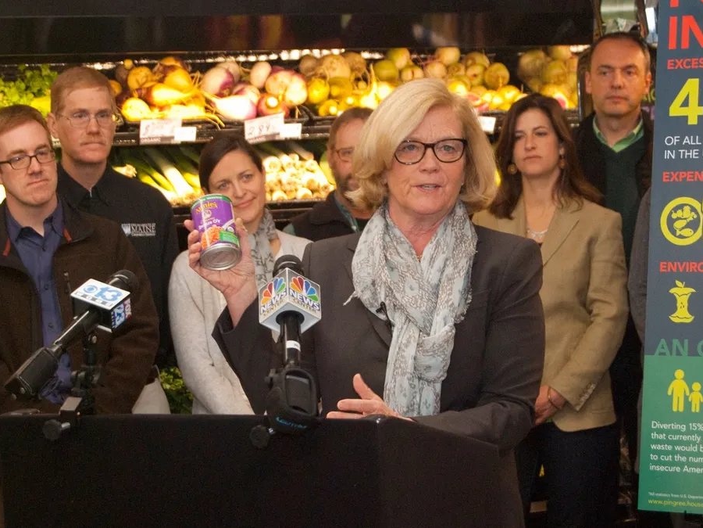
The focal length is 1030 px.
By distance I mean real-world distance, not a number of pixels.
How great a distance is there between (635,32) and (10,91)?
2835mm

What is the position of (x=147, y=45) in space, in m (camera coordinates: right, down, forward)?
(-0.94, -1.00, 4.69)

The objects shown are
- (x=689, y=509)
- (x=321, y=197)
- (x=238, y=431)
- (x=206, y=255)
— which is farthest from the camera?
(x=321, y=197)

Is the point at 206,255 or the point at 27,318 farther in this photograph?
the point at 27,318

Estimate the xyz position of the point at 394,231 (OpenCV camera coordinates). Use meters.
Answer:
(0.10, -0.08, 2.47)

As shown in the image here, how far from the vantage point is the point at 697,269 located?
3257mm

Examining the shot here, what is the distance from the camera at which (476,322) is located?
7.75 ft

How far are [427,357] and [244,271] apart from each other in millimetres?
450

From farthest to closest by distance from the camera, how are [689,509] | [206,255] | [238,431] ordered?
[689,509]
[206,255]
[238,431]

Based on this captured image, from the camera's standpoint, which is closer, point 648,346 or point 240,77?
point 648,346

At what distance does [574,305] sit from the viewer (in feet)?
12.5

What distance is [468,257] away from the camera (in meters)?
2.38

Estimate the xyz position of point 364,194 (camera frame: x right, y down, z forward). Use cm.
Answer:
(3, -17, 249)

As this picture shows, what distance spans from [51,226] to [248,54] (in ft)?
6.32

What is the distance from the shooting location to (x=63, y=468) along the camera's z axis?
1.77 metres

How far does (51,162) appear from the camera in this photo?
138 inches

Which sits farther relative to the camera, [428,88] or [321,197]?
[321,197]

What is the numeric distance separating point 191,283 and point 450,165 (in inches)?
63.7

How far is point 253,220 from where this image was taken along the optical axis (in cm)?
383

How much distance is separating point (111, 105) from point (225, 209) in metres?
1.99

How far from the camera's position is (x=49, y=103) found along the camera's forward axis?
470cm

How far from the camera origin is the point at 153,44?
467 cm

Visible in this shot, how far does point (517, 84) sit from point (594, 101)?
96 cm
